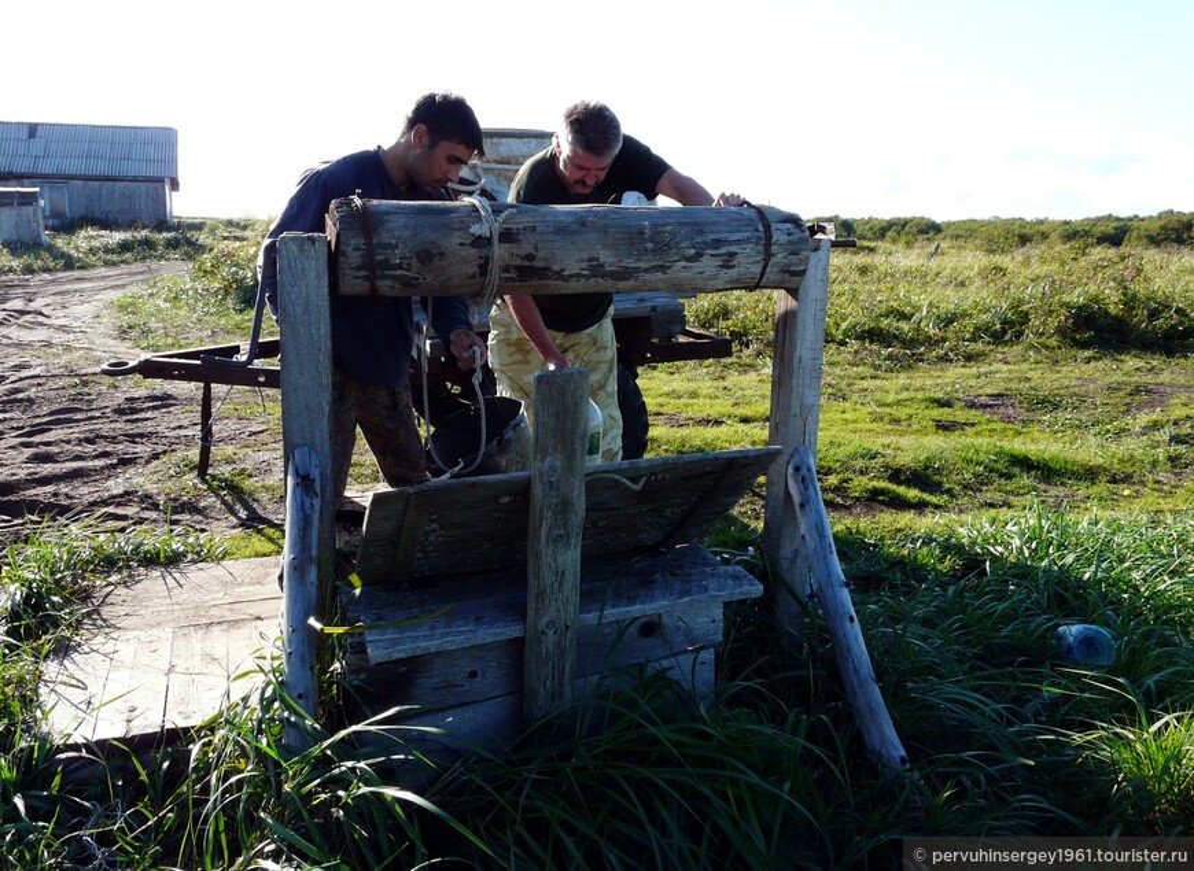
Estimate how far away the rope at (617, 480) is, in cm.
291.4
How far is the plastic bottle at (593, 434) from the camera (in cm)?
402.0
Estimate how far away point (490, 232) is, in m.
2.816
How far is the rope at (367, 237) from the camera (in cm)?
270.5
